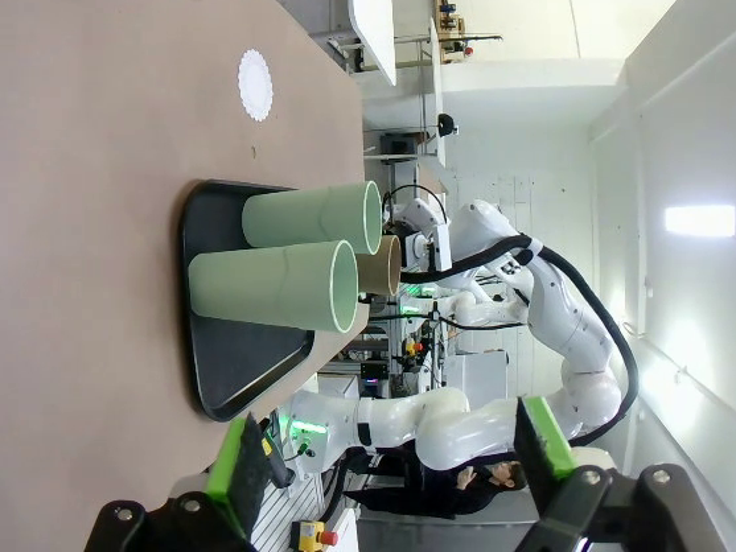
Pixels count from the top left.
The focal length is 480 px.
Input: Do you know how wide the pale mint-green tapered tumbler seen at [303, 284] is, in cm?
Output: 7.0
Input: Pick the farther one: the tray seen at [235, 357] or the pale mint-green tapered tumbler seen at [303, 284].
Output: tray
Input: What's your best estimate of how long the pale mint-green tapered tumbler seen at [303, 284] is, in cm?
Output: 16.9
